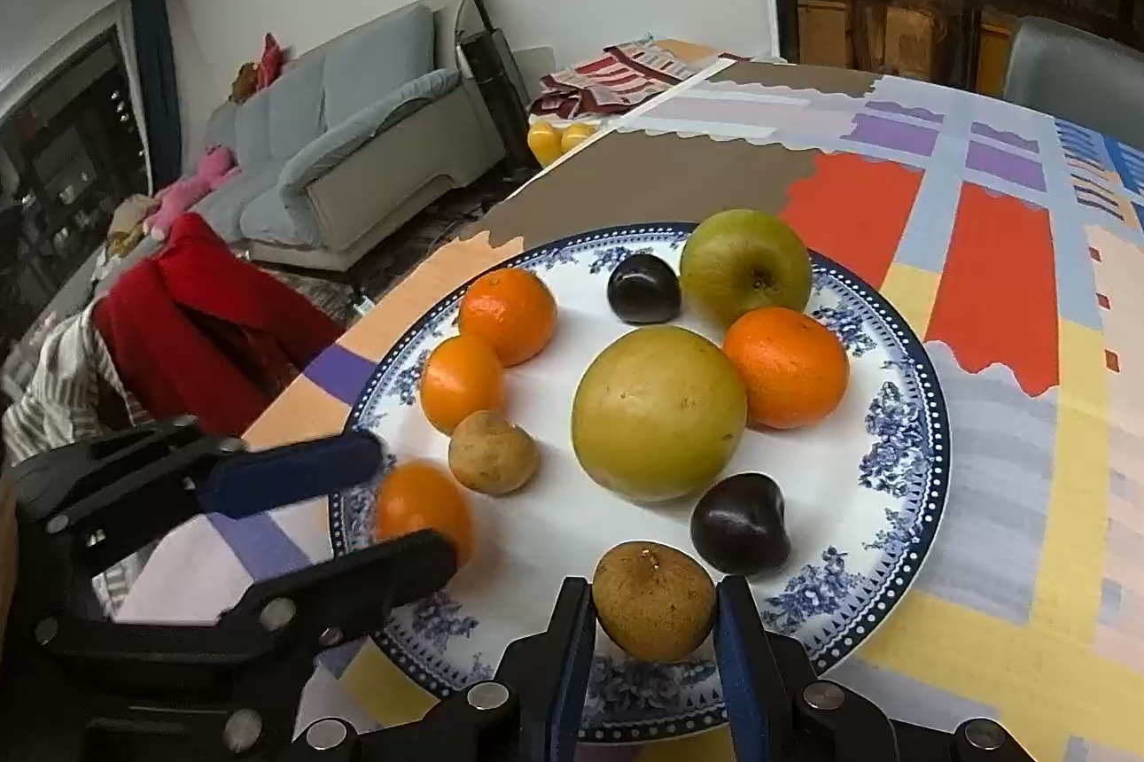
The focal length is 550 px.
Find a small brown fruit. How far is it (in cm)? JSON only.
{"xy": [655, 599], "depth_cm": 10.5}
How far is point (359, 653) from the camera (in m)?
0.152
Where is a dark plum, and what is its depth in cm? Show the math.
Position in the image: (741, 525)
Edges: (690, 534), (784, 519)
Size in pixels = √((784 − 690)² + (534 − 519)²) = 95 px
Physical size ≈ 2.5 cm
Depth = focal length × physical size / size in pixels = 550 × 2.5 / 95 = 14.5 cm
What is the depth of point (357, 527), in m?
0.164
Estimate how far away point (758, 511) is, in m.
0.136
